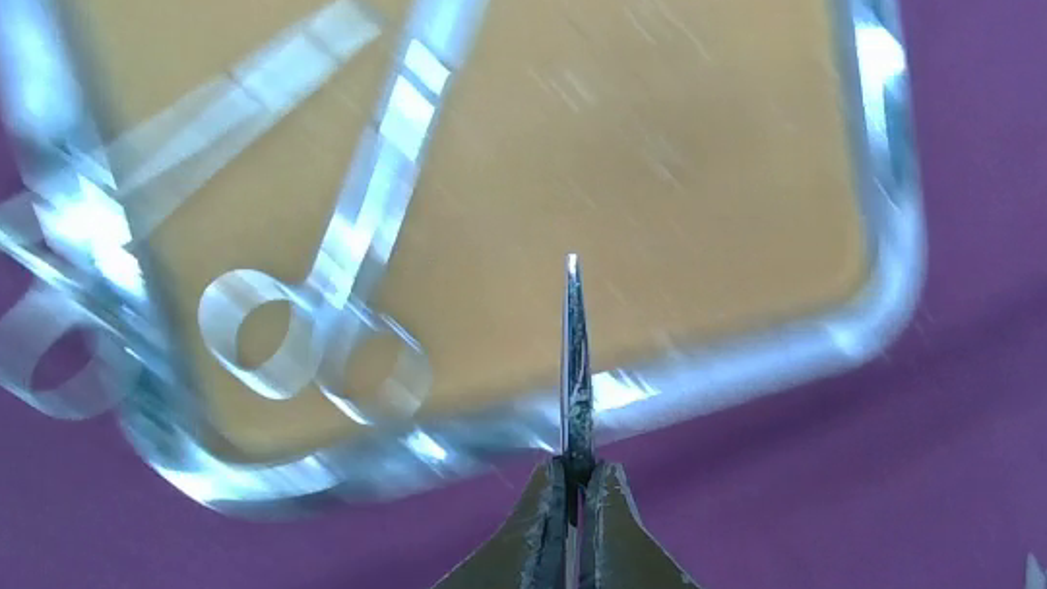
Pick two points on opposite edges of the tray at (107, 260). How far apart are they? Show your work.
Physical size ≈ 28.3 cm
Opposite edges: (18, 194), (918, 194)
Size in the image = 918 - 18 = 900 px
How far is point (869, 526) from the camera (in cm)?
29.9
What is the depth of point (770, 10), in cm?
25.1
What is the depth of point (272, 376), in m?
0.224
